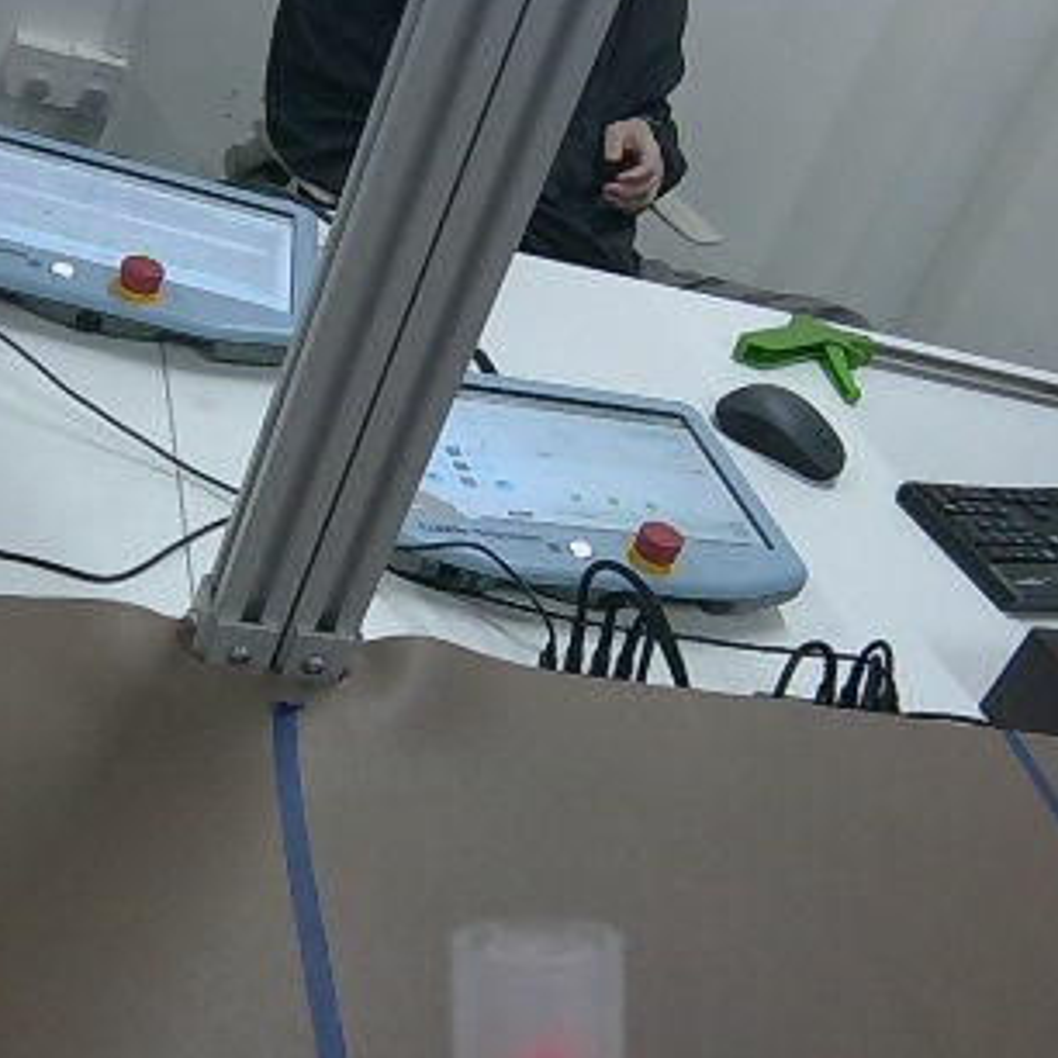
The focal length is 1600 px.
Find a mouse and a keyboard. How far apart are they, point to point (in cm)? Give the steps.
Mouse: pixel (758, 416), depth: about 124.3 cm
Keyboard: pixel (1042, 548), depth: about 123.0 cm
Gap across the image: about 23.7 cm
Depth gap = 124.3 - 123.0 = 1.3 cm
Total distance = sqrt(gap across the image^2 + depth gap^2) = sqrt(23.7^2 + 1.3^2) = 23.7 cm
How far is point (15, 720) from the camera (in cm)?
60.4
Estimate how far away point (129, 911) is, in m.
0.549
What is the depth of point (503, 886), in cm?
61.7
